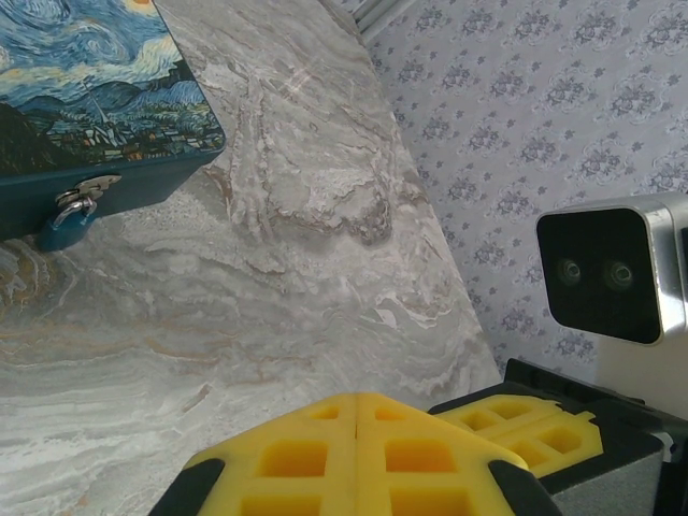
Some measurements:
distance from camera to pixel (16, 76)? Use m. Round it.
About 0.18m.

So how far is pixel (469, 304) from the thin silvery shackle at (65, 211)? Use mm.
About 550mm.

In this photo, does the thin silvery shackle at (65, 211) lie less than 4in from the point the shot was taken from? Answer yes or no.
No.

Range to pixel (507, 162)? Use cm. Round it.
About 63cm.

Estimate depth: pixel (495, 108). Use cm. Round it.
About 64cm.

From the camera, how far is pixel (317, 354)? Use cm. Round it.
About 36cm.

